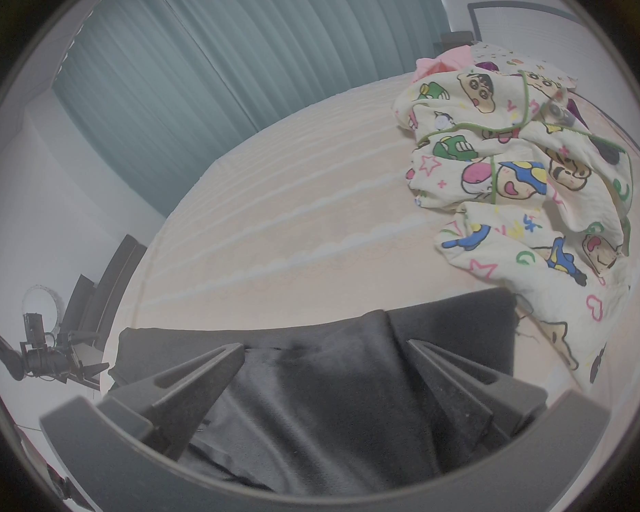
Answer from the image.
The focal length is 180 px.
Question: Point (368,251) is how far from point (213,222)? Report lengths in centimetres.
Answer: Looks like 33.0 centimetres.

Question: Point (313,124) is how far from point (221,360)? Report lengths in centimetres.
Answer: Looks like 61.4 centimetres.

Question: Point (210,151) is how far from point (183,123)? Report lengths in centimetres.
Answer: Looks like 35.7 centimetres.

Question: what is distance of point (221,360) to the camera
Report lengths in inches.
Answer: 2.6 inches from the camera.

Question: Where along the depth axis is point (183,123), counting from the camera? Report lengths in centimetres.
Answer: Approximately 102.9 centimetres.

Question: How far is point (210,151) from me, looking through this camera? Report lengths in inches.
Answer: About 50.3 inches from the camera.

